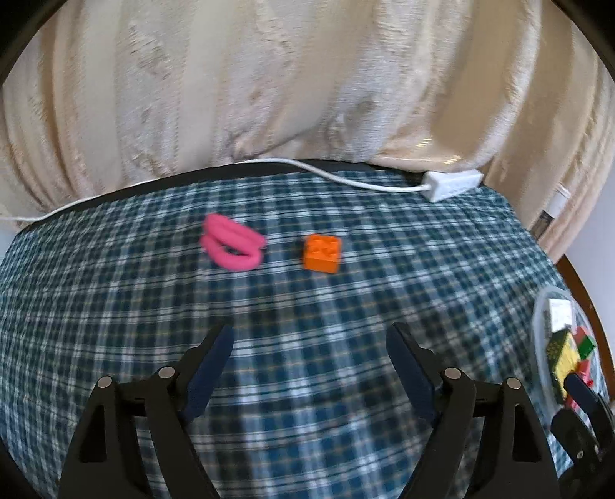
dist the point at (265, 115) to the point at (388, 143) (centimetres):
20.4
the point at (394, 429) depth (centimetres):
13.7
closest to lens, the point at (388, 143) or the point at (318, 100):
point at (318, 100)
point-to-point distance the point at (112, 278)–the point at (394, 429) (centimetres):
31.3
the point at (256, 133)–the point at (318, 100) distance (centimetres):
10.9
the point at (130, 213) distance to camera (centimetres):
27.1
